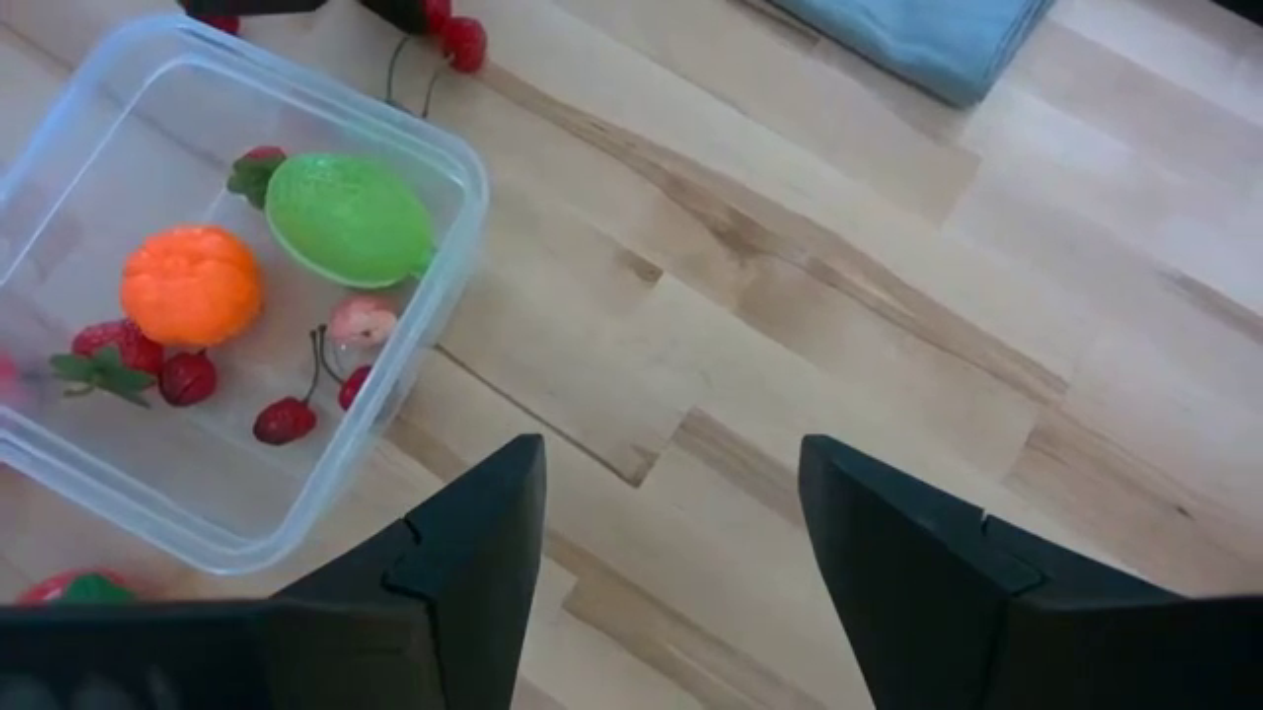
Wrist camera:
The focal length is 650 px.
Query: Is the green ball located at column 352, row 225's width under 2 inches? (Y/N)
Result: N
